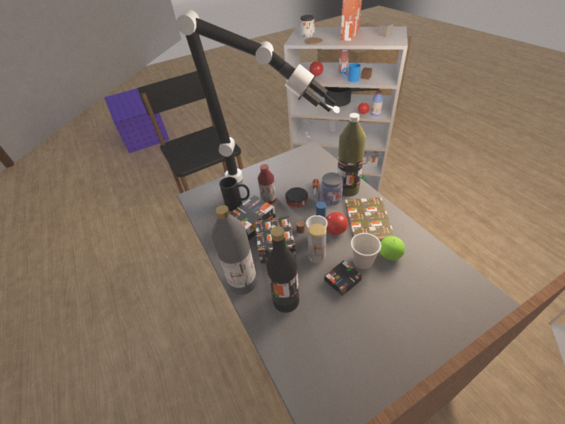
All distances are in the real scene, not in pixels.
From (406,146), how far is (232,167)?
6.401 feet

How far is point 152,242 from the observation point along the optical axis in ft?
7.099

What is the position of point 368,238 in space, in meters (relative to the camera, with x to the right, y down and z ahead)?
(0.261, 0.081, 0.973)

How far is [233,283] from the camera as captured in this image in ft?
2.970

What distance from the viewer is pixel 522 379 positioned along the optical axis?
1417 mm

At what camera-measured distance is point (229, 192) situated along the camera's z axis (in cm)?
113.4

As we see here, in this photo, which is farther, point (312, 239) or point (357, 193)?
point (357, 193)

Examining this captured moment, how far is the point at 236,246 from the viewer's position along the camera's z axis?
798 millimetres

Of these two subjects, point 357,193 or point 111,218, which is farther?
point 111,218

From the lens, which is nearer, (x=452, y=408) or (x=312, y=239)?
(x=312, y=239)

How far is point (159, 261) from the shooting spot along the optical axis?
6.690 feet

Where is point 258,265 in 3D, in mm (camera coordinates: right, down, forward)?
(-75, 169, 1017)

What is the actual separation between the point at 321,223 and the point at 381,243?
0.199 m

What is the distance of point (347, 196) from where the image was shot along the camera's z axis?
3.972 ft

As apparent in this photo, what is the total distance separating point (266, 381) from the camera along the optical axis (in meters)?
1.492

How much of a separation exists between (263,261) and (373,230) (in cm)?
38.4

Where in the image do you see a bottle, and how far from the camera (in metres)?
[351, 155], 1.080 metres

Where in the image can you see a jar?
(331, 189)

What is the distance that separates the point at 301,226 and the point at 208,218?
35.8cm
